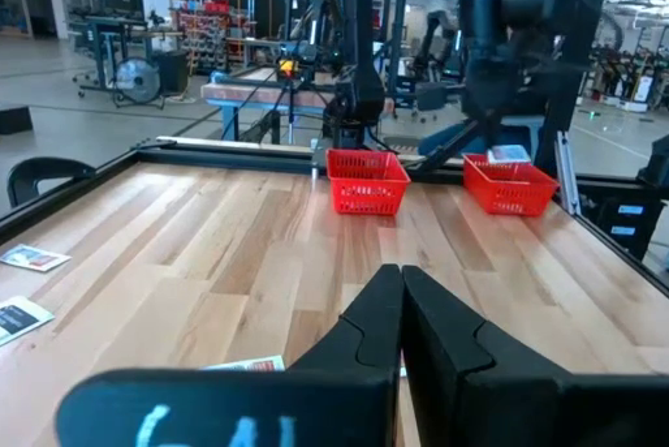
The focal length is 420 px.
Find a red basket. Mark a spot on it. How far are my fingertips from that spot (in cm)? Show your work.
Where the fingertips would meet: at (406, 291), depth: about 11.0 cm
Red basket: at (362, 190), depth: about 59.8 cm
Forward = object depth - fingertip depth = 59.8 - 11.0 = 48.8 cm
Right of the fingertips: about -1.7 cm
Down from the fingertips: about -5.6 cm
Total distance = sqrt(forward^2 + right^2 + down^2) = sqrt(48.8^2 + (-1.7)^2 + (-5.6)^2) = 49.1 cm
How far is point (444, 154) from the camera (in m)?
0.743
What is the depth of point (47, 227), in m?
0.506
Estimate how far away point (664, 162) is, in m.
0.764
